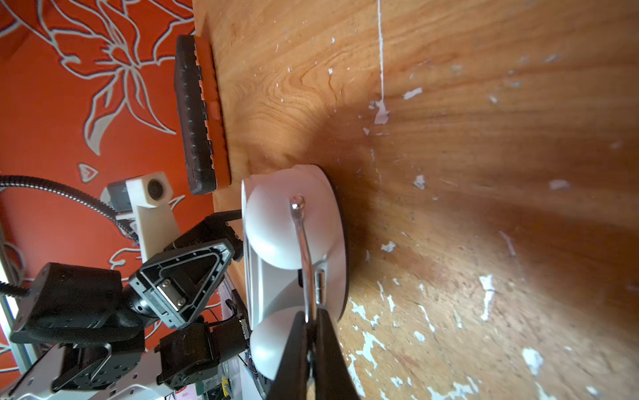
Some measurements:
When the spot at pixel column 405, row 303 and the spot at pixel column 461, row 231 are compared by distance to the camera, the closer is the spot at pixel column 461, row 231.
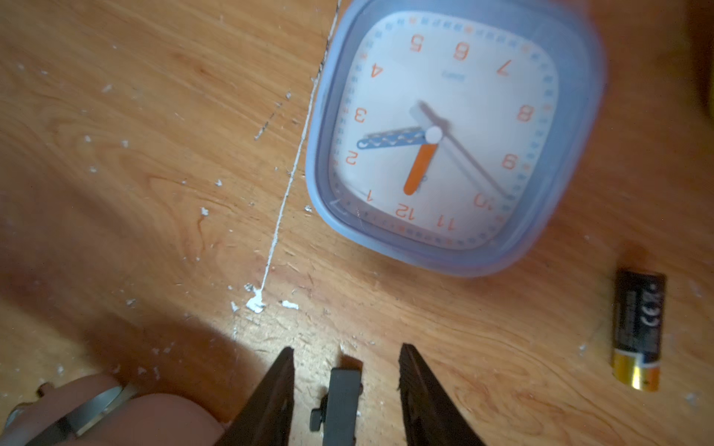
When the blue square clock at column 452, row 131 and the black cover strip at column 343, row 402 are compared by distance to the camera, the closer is the blue square clock.
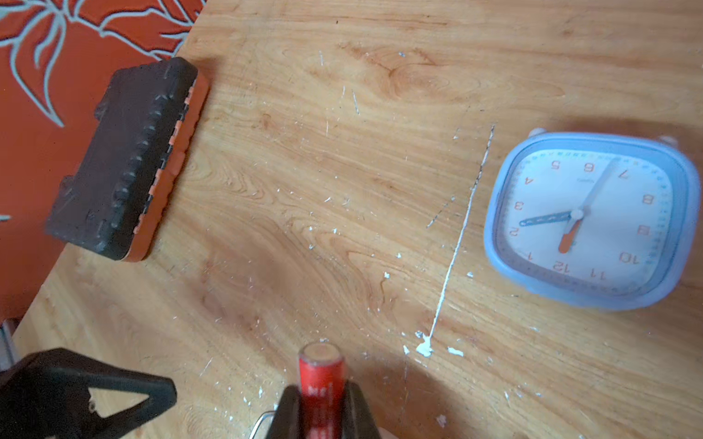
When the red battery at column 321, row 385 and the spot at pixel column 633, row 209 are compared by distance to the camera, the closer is the red battery at column 321, row 385.
